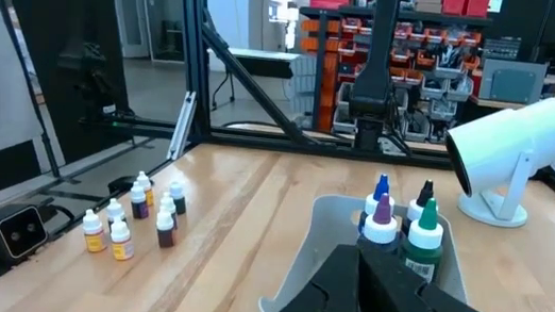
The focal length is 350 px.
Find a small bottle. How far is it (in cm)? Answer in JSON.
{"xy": [93, 228], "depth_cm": 37.1}
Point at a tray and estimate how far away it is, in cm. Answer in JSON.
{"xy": [332, 232], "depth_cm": 37.1}
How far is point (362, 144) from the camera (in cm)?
72.2
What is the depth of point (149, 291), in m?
0.34
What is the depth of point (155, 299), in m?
0.33
